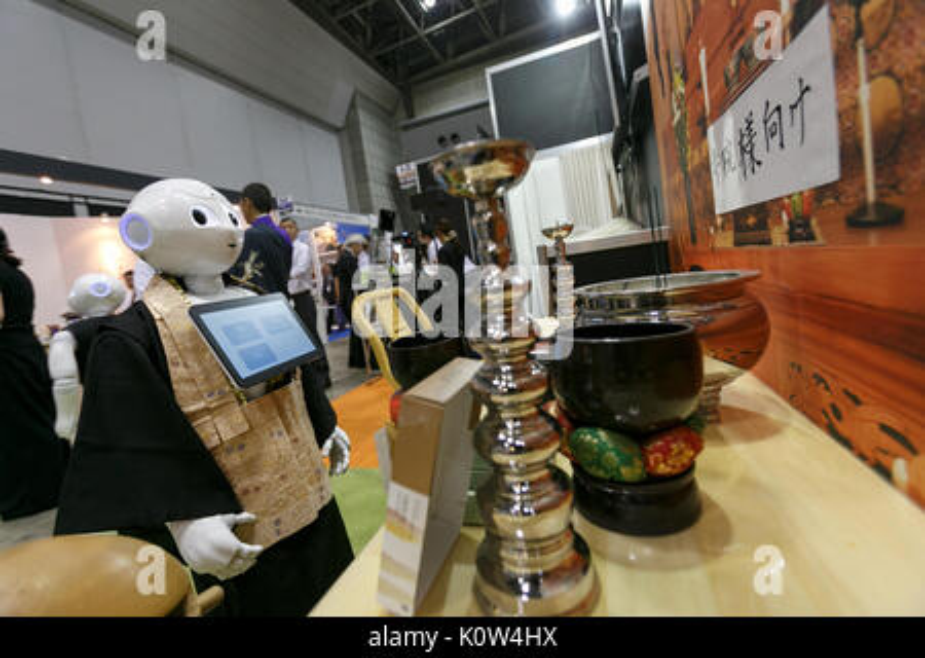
The humanoid robot near 200,426 — depth? In cm, please. No need to be exact. Spell it out.

eighty-six centimetres

Need depth of the black bowl near 627,375 from the camera. In cm, please. No need to be exact. Spell it out.

fifty-one centimetres

Estimate how far the black bowl near 627,375 lies from the humanoid robot near 200,426 in the physical scene. In cm, please. No need to be exact. Spell it out.

seventy-two centimetres

Need depth of the cardboard box from the camera. In cm, please. No need to be exact. Spell it out.

forty-four centimetres

Compare the depth of the silver candlestick near 516,420 and the black robe near 175,476. Which is farther?

the black robe

Roughly how far is the black robe near 175,476 from the silver candlestick near 516,420 in the actual scene? In cm, please. No need to be exact. Spell it out.

sixty-four centimetres

Need the closer of point 636,519 and point 171,387 to the camera.

point 636,519

How far away does point 72,519 sit from the point where this was shot? In cm, please. No need to be exact. Spell it out.

seventy-seven centimetres

